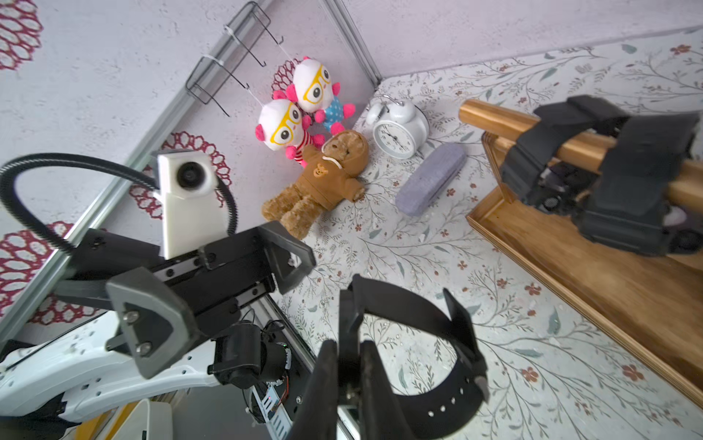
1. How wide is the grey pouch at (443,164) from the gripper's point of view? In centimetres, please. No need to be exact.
6 cm
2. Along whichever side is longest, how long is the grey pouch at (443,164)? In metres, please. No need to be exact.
0.16 m
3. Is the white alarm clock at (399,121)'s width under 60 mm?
no
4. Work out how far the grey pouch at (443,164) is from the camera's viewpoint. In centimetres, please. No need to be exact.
45 cm
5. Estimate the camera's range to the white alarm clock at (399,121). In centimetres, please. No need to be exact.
47 cm
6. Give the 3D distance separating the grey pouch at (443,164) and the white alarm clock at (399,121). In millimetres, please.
112 mm
